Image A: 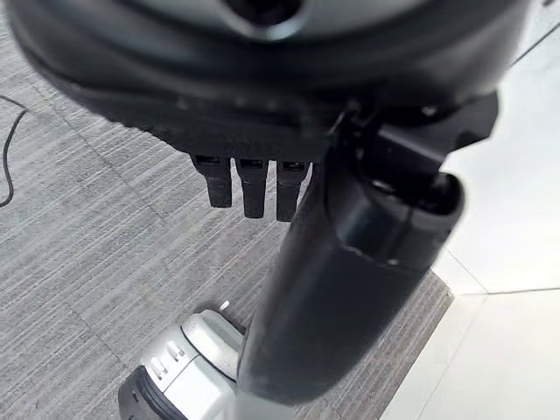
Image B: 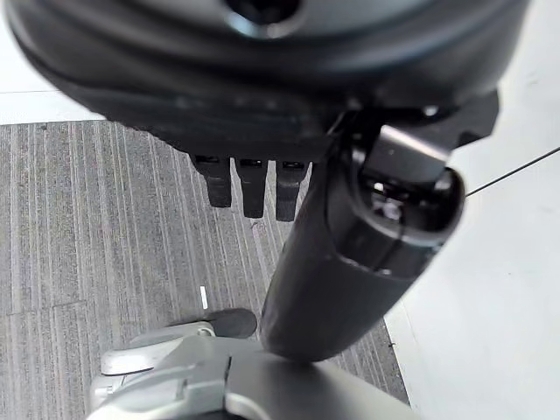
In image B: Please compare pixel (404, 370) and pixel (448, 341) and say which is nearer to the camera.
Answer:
pixel (448, 341)
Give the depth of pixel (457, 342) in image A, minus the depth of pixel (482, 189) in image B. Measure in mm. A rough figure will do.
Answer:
225 millimeters
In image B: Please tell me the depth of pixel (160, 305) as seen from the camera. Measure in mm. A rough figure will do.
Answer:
581 millimeters
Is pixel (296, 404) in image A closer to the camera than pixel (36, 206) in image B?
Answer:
yes
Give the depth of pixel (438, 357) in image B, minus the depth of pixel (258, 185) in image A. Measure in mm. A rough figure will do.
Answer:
415 millimeters
